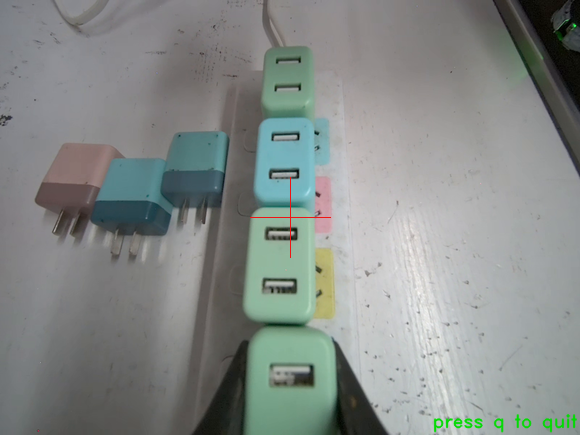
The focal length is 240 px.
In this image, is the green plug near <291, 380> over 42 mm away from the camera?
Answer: Yes.
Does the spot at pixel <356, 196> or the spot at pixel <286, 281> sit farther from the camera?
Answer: spot at pixel <356, 196>
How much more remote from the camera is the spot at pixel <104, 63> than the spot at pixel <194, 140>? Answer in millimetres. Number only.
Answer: 65
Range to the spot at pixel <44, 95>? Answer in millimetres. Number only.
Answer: 223
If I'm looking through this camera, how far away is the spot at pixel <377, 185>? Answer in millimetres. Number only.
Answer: 180
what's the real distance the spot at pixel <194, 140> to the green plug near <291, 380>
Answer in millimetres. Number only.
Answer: 150
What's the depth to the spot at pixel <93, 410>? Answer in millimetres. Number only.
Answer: 142
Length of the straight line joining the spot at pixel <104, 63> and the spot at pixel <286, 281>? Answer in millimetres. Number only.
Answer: 284
